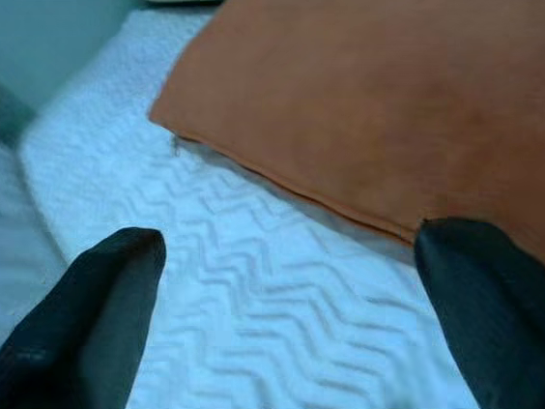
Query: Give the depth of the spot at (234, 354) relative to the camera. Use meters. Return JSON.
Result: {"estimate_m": 0.293}
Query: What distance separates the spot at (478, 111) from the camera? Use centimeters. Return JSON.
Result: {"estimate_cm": 18.7}
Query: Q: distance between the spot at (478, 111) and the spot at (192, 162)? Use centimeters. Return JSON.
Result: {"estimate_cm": 32.8}
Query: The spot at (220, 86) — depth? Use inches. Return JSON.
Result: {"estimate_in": 13.7}
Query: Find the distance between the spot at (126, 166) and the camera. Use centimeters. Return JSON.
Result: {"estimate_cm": 52.4}
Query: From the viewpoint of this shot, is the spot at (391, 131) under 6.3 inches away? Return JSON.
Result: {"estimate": false}
